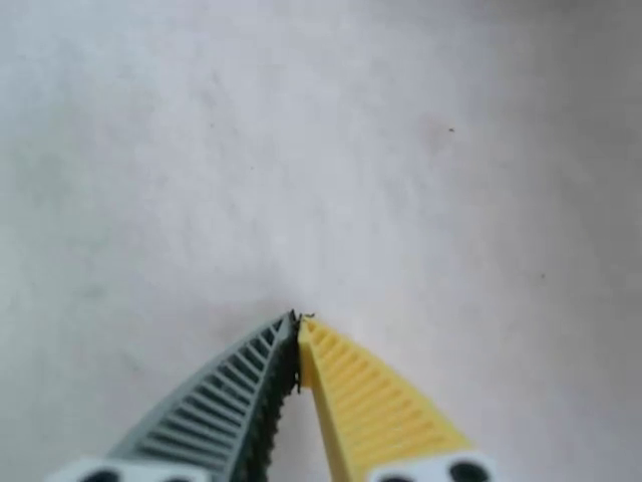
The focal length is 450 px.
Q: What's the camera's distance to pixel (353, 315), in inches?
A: 5.7 in
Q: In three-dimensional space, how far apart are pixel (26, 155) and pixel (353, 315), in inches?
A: 5.2 in
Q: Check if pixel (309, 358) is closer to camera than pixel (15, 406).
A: yes
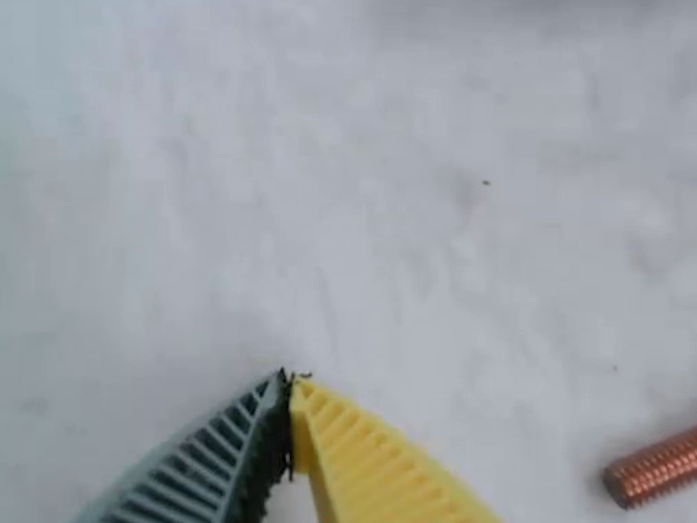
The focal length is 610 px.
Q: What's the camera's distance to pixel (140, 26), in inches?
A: 7.2 in
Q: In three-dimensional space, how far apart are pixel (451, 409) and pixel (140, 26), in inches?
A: 5.5 in
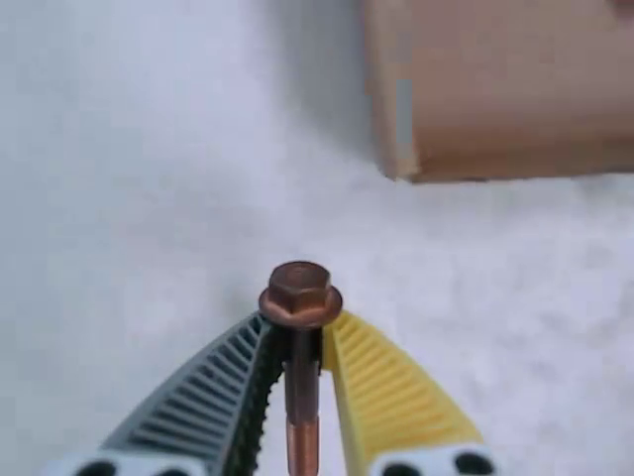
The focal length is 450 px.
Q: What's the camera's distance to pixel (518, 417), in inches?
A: 7.2 in
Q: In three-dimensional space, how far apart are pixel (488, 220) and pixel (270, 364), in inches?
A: 4.1 in
